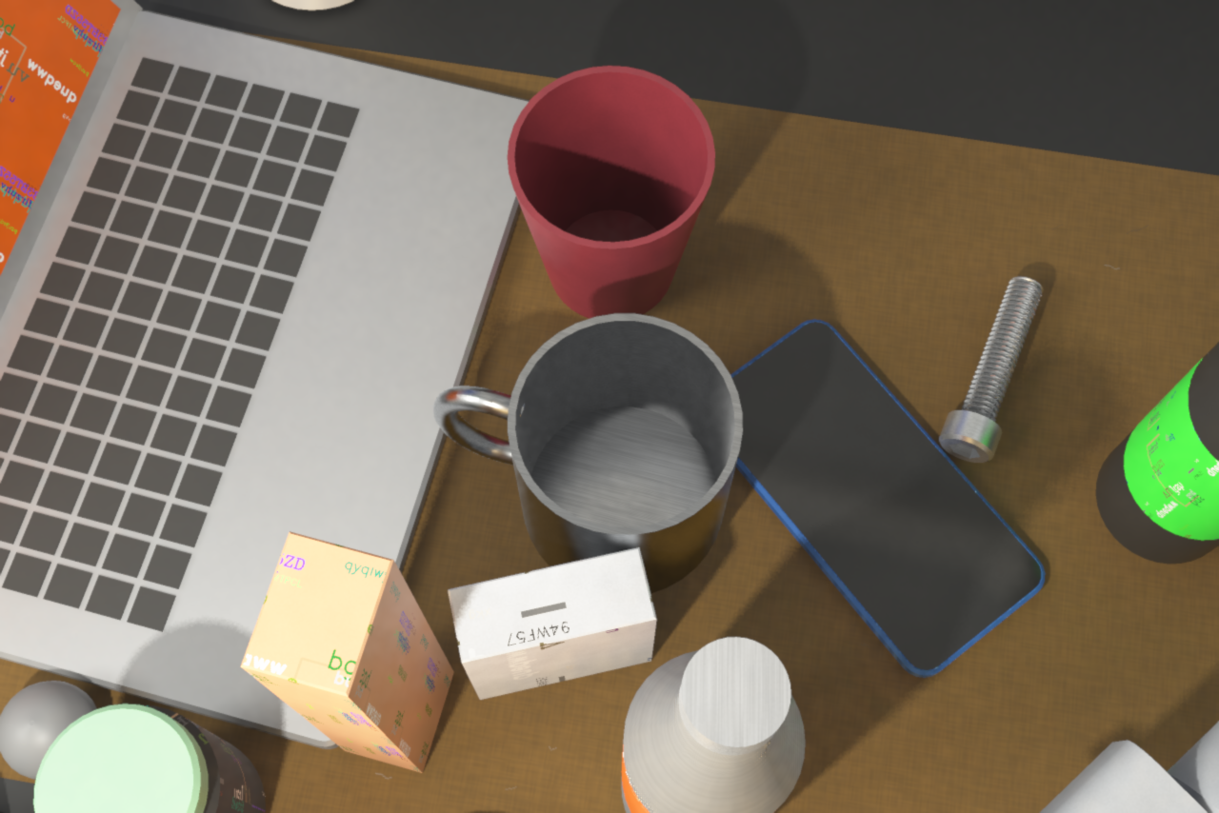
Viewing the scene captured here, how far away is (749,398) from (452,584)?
15.6cm

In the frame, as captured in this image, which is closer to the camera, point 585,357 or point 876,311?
point 585,357

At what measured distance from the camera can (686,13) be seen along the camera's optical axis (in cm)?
76.3

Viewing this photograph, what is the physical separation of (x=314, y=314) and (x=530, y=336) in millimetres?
99

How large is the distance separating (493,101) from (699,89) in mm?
102

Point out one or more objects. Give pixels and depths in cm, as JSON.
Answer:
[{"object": "mug", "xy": [614, 443], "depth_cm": 67.8}, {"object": "phone", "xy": [877, 501], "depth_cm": 66.4}]

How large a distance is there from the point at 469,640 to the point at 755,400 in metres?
0.187

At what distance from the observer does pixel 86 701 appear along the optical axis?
0.617 meters

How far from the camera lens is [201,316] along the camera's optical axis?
690 millimetres

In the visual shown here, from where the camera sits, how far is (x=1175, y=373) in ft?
2.277

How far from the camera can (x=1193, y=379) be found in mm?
565

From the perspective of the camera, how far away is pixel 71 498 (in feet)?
2.167

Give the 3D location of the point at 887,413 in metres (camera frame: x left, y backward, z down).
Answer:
(-0.124, -0.679, 0.003)

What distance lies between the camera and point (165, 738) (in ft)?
1.757

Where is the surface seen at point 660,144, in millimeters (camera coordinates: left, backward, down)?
(-22, -662, -115)

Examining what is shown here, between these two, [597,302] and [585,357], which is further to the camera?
[597,302]

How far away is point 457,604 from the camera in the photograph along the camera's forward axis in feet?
1.873
